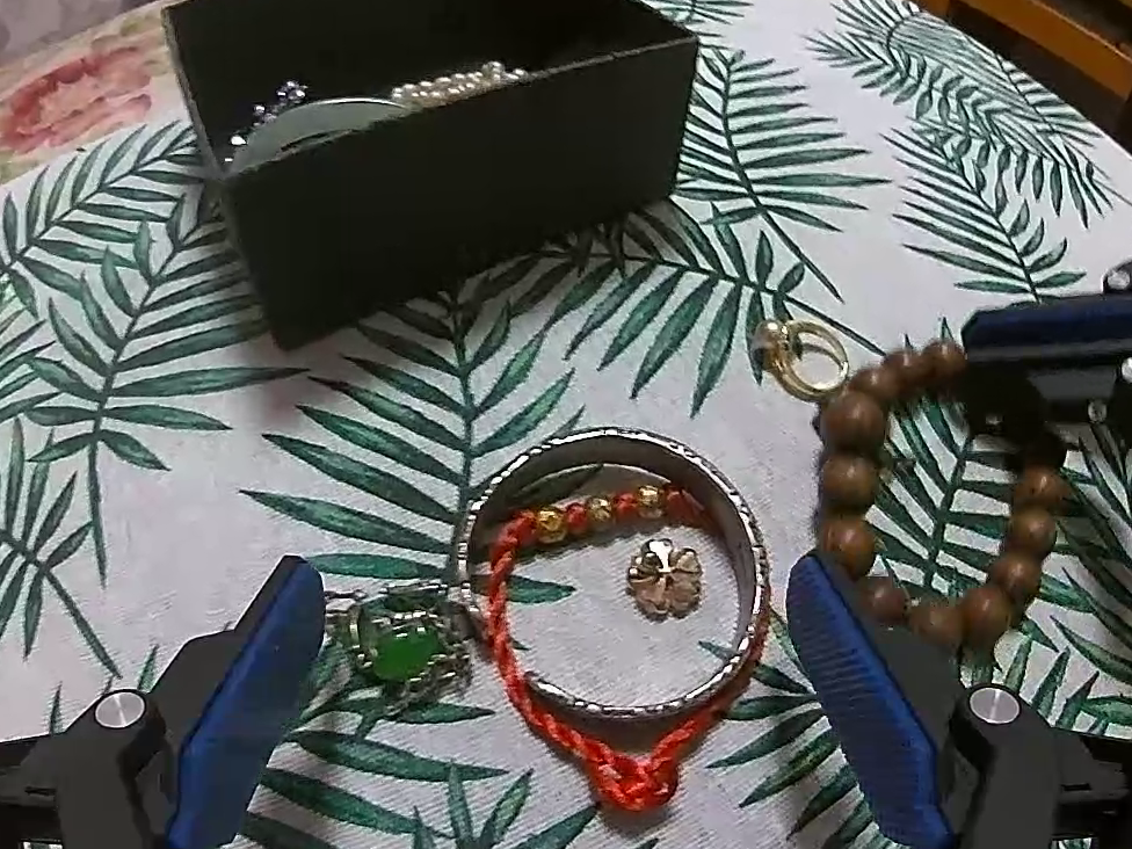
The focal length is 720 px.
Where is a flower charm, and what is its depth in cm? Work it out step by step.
Pixel: (665, 578)
Endpoints: (664, 537), (664, 616)
Apparent size = 616 − 537 = 79 px
True size ≈ 1.6 cm
Depth = focal length × true size / apparent size = 720 × 1.6 / 79 = 14.6 cm
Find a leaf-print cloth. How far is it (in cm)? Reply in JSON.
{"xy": [34, 452], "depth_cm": 15.2}
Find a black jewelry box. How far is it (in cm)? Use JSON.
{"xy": [342, 226], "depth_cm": 15.4}
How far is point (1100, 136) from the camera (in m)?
0.279
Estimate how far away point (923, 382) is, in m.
0.169
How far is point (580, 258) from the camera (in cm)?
19.8
